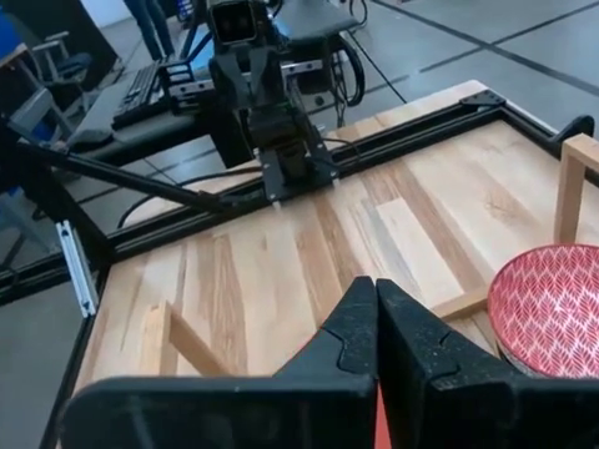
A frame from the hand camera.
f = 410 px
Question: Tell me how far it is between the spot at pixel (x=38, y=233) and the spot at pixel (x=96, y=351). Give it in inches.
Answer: 83.7

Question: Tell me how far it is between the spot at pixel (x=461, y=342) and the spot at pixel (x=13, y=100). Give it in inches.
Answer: 132.6

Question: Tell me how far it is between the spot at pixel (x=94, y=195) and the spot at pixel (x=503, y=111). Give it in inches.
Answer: 113.0

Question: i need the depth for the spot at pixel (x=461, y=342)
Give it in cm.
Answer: 6.6

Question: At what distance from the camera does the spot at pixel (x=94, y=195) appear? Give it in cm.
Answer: 294.2

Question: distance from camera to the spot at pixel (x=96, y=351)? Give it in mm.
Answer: 588

